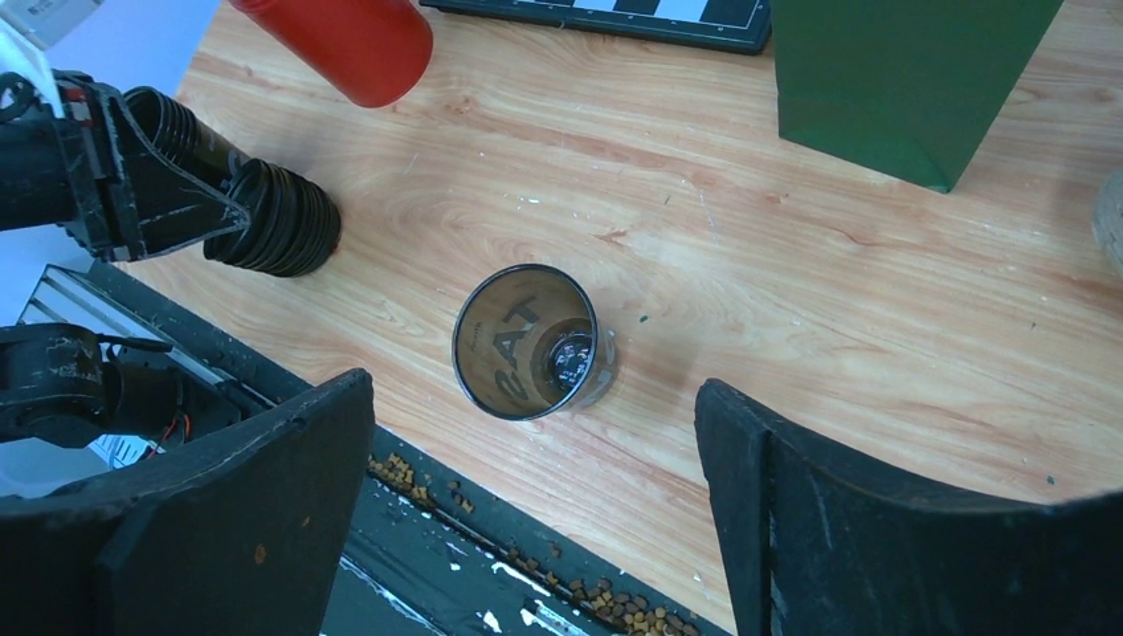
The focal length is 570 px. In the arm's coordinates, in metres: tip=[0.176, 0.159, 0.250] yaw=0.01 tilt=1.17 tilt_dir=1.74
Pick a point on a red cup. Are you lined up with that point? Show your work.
Red cup: pixel (360, 40)
Spot straight below the gripper: (681, 433)
Error right in the image ≈ -0.233 m
Error up in the image ≈ 0.319 m
Image right, in the arm's axes = (cos(yaw), sin(yaw)) = (cos(0.01), sin(0.01)) = (1.000, 0.010)
Image up, in the arm's axes = (-sin(yaw), cos(yaw)) = (-0.010, 1.000)
Move = error right * image right + error up * image up = -0.233 * (1.000, 0.010) + 0.319 * (-0.010, 1.000) = (-0.236, 0.317) m
Target = tip + move = (0.176, 0.159) + (-0.236, 0.317) = (-0.060, 0.476) m
Length of the move = sqrt((-0.236)^2 + 0.317^2) = 0.395 m
Lined up (within 0.02 m)? 0.395 >= 0.02, so no
